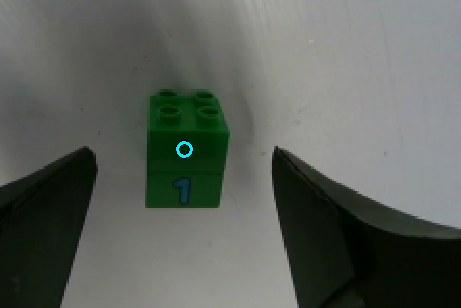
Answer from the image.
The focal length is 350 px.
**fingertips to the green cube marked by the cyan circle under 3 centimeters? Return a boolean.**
true

